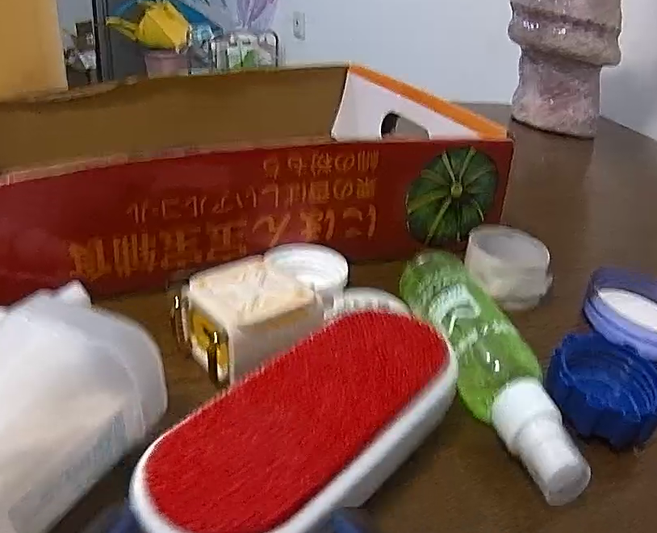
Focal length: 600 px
- Which is the more distant of the green spray bottle at [483, 351] and the red cardboard box at [209, 222]?
- It's the red cardboard box.
- distance camera the spot at pixel [85, 448]
(Unit: centimeters)
- I'd say 16.3 cm.
- What is the depth value of the spot at pixel [436, 399]? (Unit: centimeters)
- It's about 18.8 cm away.
- What is the depth value of the blue cap at [608, 388]? (Unit: centimeters)
- Somewhere near 23.1 cm.
- Guess how far the lint brush at [289, 422] is from the lens. (Unit: centimeters)
- Estimated at 16.1 cm.
- How far from the green spray bottle at [483, 351] is the spot at pixel [250, 39]? (Unit: centimeters)
- The distance is about 200.9 cm.
